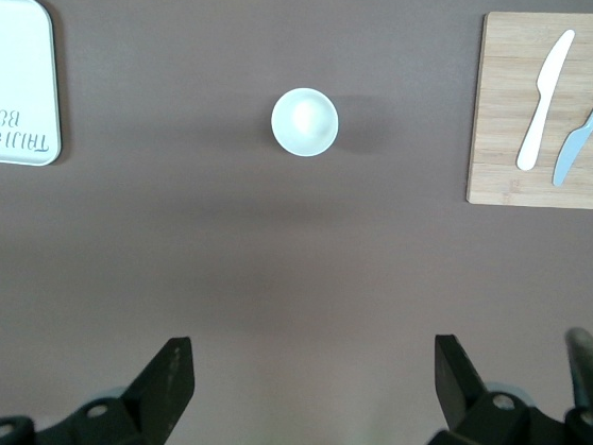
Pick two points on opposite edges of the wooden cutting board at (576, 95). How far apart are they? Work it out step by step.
Actual size ≈ 23.8 cm
Edges: (572, 208), (579, 13)
Size in pixels = sqrt((579 - 572)^2 + (208 - 13)^2) = 195 px
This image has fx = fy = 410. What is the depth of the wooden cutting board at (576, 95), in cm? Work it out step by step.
Depth = focal length * actual size / size in pixels = 410 * 23.8 / 195 = 50.0 cm
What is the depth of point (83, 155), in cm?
57.1
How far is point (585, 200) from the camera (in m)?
0.531
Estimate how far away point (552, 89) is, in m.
0.501
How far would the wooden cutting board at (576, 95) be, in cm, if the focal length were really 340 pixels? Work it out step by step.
Depth = focal length * actual size / size in pixels = 340 * 23.8 / 195 = 41.5 cm
